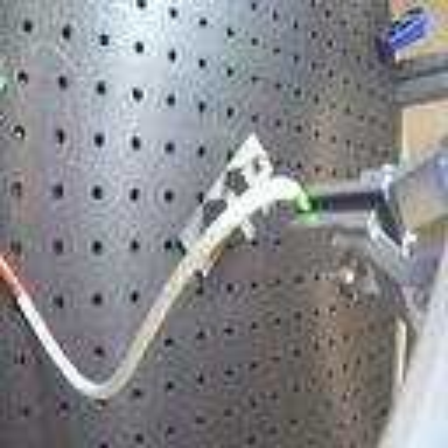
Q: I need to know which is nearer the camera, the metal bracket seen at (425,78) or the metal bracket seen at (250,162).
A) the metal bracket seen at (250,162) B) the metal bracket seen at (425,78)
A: A
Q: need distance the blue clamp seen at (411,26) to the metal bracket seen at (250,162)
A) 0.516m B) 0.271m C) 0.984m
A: B
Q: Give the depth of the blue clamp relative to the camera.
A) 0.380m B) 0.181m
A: A
